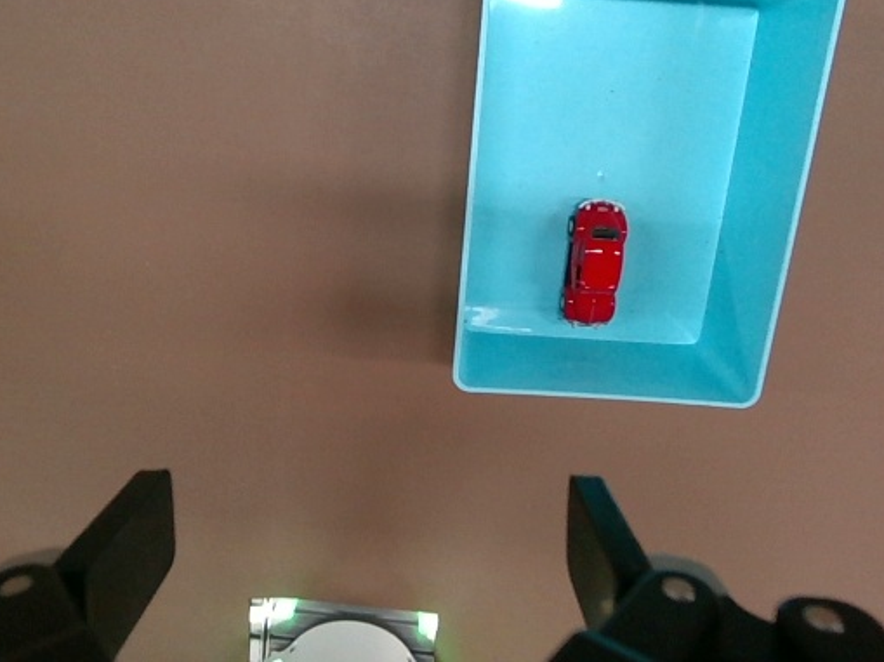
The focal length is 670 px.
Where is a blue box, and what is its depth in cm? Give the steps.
Pixel: (791, 176)
Edges: (470, 167), (802, 194)
Span in pixels = sqrt((802 - 470)^2 + (194 - 167)^2) = 333 px
Physical span ≈ 25.6 cm
Distance from the camera = focal length * physical span / span in pixels = 670 * 25.6 / 333 = 51.5 cm
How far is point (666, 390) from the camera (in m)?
0.539
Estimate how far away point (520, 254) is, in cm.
60.2
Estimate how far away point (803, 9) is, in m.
0.482
